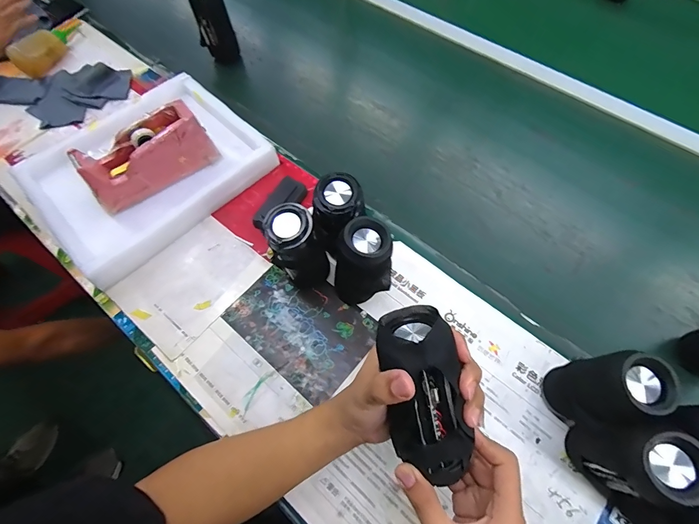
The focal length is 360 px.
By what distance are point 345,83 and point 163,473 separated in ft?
4.01

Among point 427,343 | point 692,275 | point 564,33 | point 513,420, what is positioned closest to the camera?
point 427,343

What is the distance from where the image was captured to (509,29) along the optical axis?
114.9 cm

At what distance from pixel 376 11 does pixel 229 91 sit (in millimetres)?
523

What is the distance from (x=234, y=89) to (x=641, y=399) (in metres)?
0.95

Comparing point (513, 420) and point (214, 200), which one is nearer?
point (513, 420)

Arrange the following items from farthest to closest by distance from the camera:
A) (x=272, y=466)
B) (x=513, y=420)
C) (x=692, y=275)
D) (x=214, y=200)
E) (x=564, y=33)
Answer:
1. (x=564, y=33)
2. (x=692, y=275)
3. (x=214, y=200)
4. (x=513, y=420)
5. (x=272, y=466)

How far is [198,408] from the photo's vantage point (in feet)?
1.56

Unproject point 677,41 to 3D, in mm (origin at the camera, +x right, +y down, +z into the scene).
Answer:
(903, -607, 987)

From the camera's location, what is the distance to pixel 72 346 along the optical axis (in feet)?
2.33

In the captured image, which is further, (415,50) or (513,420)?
(415,50)

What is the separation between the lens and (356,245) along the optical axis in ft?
1.40

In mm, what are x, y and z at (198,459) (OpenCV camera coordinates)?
(-163, 214, 388)

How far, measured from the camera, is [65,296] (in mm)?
1266

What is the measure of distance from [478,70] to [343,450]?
3.754ft

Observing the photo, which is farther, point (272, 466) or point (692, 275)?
point (692, 275)

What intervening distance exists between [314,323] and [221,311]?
0.460 feet

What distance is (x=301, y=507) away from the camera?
0.42m

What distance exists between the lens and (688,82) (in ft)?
3.40

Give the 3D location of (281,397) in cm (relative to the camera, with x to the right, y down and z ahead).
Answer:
(-9.1, 18.2, 47.9)

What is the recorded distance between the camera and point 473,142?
1.26 metres

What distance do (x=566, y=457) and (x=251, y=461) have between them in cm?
37.8

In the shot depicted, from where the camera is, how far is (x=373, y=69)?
1.20 meters
